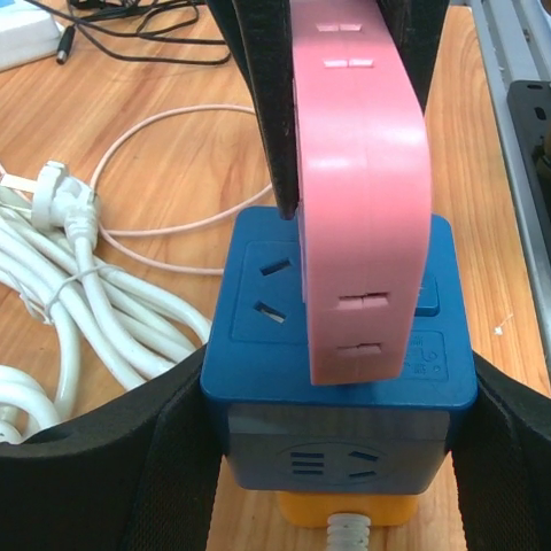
Which of the pink adapter or the white adaptor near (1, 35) survives longer if the picture is cropped downward from its top?
Answer: The pink adapter.
Say the white adaptor is blown leftward. Does it drift toward the middle or the edge of the image?
Answer: The edge.
After turning this image a quarter turn clockwise, is the white adaptor above or below the pink adapter?
Answer: Above.
Would a gripper entering from the left border of the photo reach the pink adapter sooner than one entering from the right border?
Answer: No.
In 'the pink adapter is ___ the camera than the white adaptor', which phrase, closer to or farther from, would make the sentence right?
Answer: Closer to.
